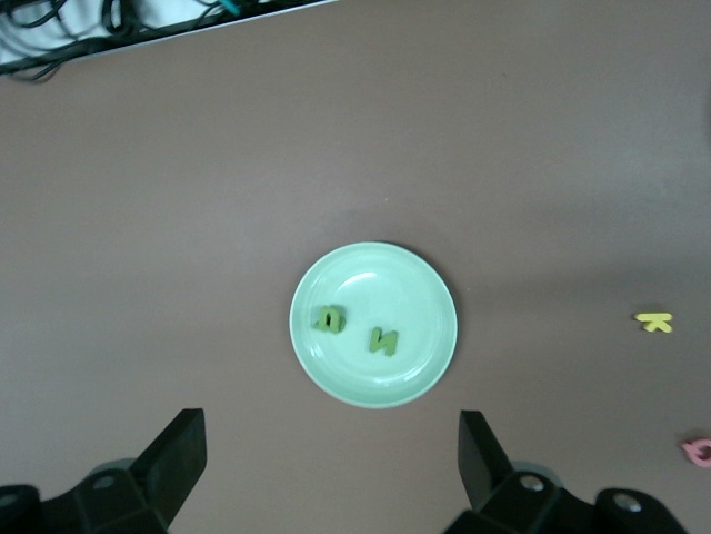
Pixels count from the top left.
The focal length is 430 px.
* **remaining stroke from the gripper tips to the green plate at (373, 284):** 14.2 in.
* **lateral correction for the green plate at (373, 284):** Right.
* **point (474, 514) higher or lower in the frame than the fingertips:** Lower.
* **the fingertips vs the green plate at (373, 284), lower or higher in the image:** Lower.
